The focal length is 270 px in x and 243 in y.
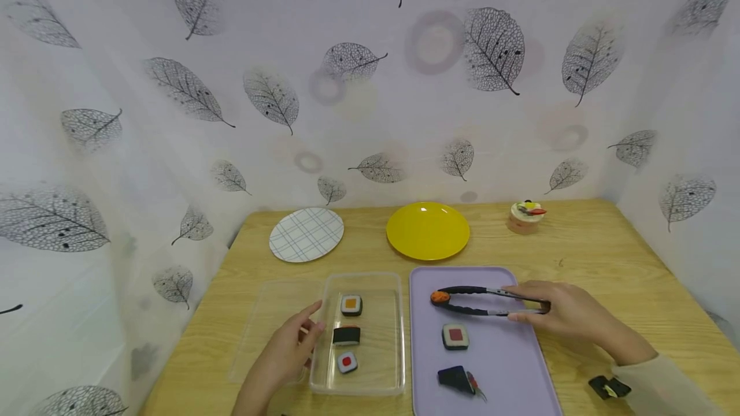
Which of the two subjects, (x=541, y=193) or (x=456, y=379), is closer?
(x=456, y=379)

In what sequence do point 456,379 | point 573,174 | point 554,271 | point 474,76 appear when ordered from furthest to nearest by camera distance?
1. point 573,174
2. point 554,271
3. point 474,76
4. point 456,379

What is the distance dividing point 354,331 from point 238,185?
20.31 inches

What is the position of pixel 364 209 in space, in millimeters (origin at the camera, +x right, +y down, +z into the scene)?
(-18, 5, 765)

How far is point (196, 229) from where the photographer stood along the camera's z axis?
61.2cm

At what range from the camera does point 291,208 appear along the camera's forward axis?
79.1 centimetres

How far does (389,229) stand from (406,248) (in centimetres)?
7.1

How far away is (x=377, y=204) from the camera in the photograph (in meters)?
0.76

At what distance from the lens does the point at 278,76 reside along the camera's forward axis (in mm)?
515

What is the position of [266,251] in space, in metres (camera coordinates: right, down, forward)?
(-0.266, 0.123, 0.700)

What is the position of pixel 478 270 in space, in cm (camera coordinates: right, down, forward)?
(23.0, 14.9, 58.4)

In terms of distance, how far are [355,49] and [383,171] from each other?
29.7 cm

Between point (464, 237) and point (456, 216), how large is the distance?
0.191ft

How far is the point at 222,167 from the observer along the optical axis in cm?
69.8

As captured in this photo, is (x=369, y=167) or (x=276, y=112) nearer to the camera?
(x=276, y=112)

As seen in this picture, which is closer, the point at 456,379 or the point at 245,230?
the point at 456,379

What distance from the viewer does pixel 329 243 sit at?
0.70 meters

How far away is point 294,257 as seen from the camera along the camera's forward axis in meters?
0.68

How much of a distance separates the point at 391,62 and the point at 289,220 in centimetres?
50.7

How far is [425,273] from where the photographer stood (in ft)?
1.96

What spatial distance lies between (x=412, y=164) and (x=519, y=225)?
0.30 meters

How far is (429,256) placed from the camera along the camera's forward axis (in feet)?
2.06

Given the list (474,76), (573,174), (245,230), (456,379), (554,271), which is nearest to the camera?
(456,379)
